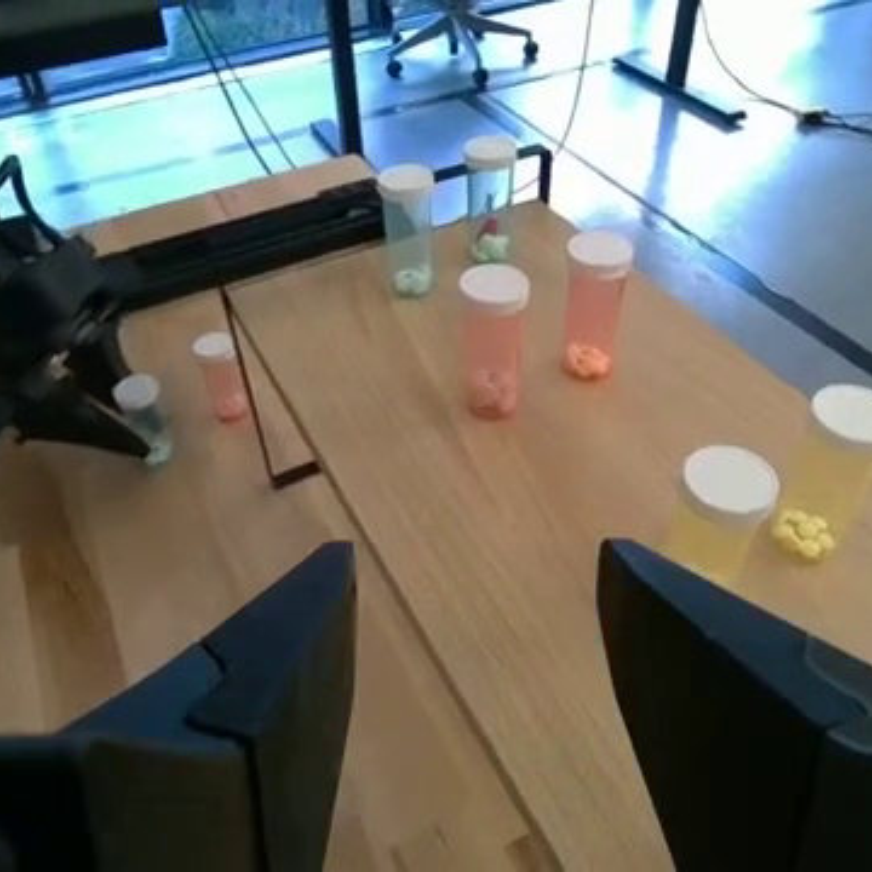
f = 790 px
Operator: To get to the white cap seen at 730,488 in this view, which way must the pink bottle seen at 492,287 slide, left or right? Answer in JSON.
Robot: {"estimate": "right"}
Operator: With the pink bottle as the fixed target, is the white cap seen at 730,488 moved down or up in the image? Answer in JSON.
Robot: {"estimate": "up"}
